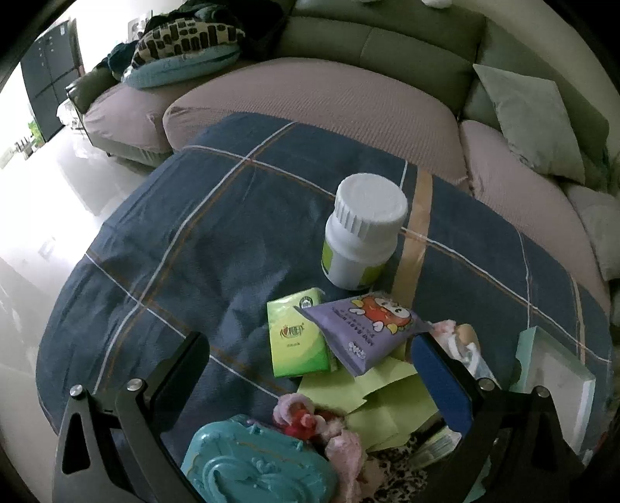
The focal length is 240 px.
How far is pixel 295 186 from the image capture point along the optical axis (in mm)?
265

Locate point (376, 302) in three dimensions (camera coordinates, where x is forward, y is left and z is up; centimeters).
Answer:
(17.6, -5.1, -2.8)

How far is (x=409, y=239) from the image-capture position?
0.816 feet

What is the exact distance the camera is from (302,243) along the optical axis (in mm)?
233

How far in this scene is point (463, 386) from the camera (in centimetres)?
6.3

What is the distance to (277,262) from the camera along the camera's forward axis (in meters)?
0.222

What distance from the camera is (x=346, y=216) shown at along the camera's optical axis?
14.9 centimetres

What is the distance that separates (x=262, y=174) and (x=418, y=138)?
1.075 feet

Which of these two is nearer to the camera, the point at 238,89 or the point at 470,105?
the point at 238,89

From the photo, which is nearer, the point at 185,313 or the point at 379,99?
the point at 185,313

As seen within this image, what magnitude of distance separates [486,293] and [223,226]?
30.4 centimetres

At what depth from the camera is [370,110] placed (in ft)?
1.335

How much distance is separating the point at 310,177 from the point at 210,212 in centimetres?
12.7

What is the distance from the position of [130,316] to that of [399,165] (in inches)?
15.40

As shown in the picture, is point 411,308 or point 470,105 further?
point 470,105

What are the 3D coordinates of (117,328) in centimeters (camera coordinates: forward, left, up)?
(17.0, 18.6, -6.1)

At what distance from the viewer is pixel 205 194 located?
245 mm

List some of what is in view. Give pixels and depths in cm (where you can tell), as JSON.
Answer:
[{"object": "teal case", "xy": [247, 468]}, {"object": "green tissue pack", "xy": [296, 341], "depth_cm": 17.0}, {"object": "table", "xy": [216, 248], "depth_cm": 22.0}, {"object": "white bottle", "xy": [360, 236], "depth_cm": 15.5}]
